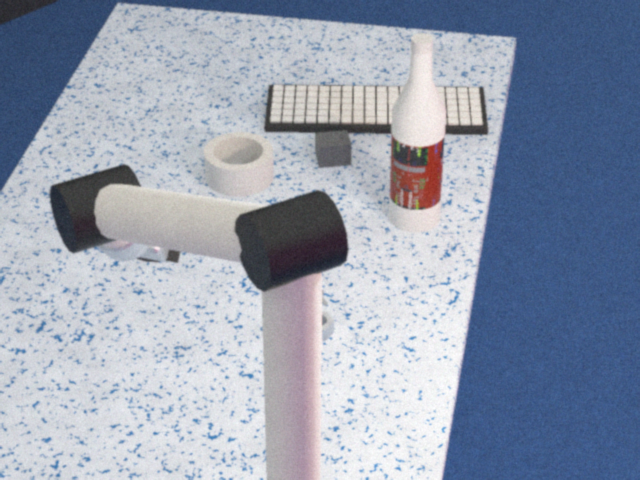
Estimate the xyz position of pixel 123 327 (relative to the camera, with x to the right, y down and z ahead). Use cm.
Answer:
(-26.5, 11.8, 206.9)

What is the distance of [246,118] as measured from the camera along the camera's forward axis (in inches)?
98.11

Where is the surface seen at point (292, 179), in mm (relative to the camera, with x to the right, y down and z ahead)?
(-42, -93, 2351)

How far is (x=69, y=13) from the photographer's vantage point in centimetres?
456.5

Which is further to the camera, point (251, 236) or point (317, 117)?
point (317, 117)

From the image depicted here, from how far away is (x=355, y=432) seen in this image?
1904 millimetres

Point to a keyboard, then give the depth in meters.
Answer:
(364, 109), 2.487 meters

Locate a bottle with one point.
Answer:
(417,145)

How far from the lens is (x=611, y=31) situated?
4.47 meters

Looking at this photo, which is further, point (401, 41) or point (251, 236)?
point (401, 41)

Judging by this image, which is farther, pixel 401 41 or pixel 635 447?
pixel 635 447

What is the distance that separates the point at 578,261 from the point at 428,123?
60.55 inches

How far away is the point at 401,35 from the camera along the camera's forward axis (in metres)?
2.71

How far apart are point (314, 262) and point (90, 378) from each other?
0.76 m

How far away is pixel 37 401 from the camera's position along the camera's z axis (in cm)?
195.1

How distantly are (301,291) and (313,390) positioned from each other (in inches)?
4.85

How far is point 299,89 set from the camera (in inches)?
99.68

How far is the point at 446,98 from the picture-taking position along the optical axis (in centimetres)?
251.3

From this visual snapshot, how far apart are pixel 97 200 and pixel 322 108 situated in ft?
3.49
